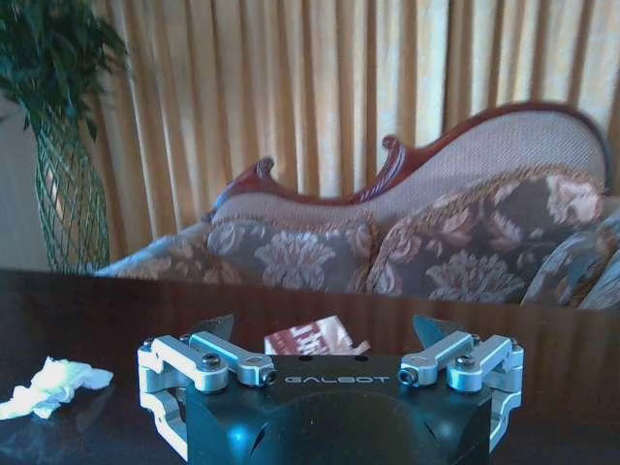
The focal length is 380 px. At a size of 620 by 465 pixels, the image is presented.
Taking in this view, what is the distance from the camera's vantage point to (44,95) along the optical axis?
171.8 centimetres

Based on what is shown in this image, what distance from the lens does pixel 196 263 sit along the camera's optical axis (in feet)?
4.970

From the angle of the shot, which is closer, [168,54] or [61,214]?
[61,214]

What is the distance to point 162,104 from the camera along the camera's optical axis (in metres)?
2.379

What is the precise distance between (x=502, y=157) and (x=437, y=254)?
464mm

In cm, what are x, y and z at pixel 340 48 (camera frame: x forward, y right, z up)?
(202.9, 18.7, 99.9)

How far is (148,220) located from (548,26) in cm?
256.3

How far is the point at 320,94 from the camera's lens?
6.963 feet

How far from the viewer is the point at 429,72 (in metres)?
1.924

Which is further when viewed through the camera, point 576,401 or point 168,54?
point 168,54

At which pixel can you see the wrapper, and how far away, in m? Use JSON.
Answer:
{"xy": [312, 337], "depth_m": 0.366}

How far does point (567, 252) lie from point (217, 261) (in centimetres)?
120.7

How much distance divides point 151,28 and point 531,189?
2.233 metres

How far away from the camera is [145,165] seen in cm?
250.2

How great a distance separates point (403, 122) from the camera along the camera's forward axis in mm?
2044

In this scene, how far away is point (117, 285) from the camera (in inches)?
22.94

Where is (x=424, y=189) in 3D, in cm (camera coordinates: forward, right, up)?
(153.4, 48.2, 18.4)

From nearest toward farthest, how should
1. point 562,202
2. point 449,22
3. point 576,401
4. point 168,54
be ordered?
point 576,401, point 562,202, point 449,22, point 168,54
